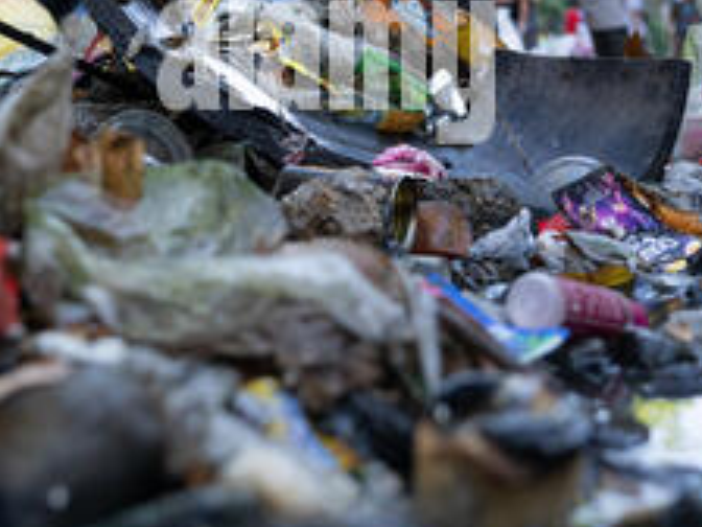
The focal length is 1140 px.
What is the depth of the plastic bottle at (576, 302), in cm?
164.1
